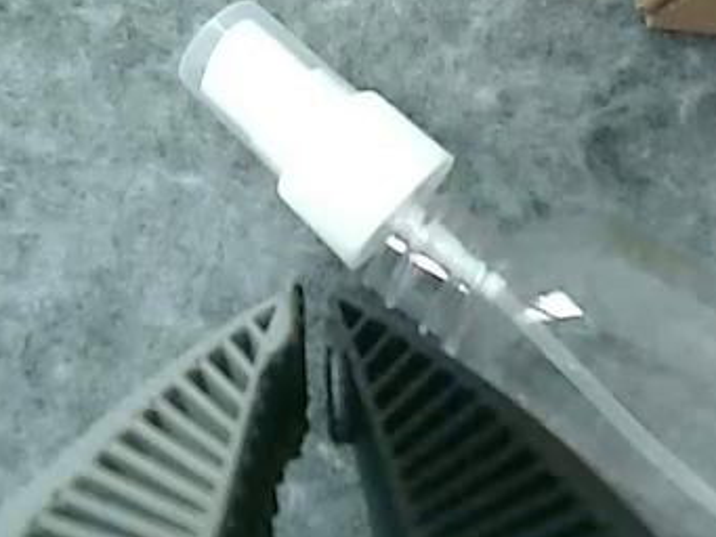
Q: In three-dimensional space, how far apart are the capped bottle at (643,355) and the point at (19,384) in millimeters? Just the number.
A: 91
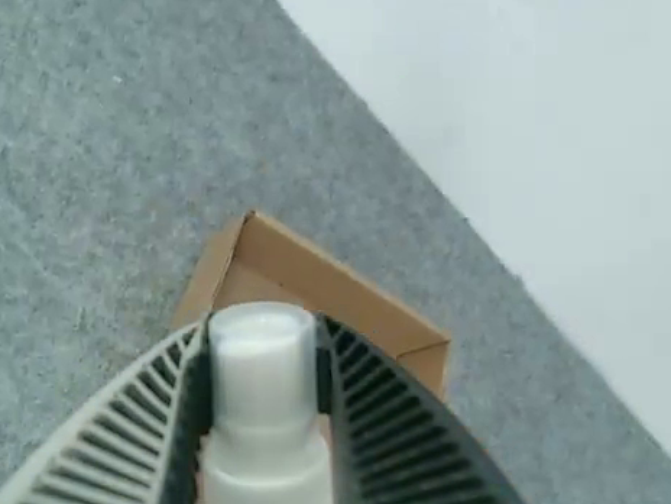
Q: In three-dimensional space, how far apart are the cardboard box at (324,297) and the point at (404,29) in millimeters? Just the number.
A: 196
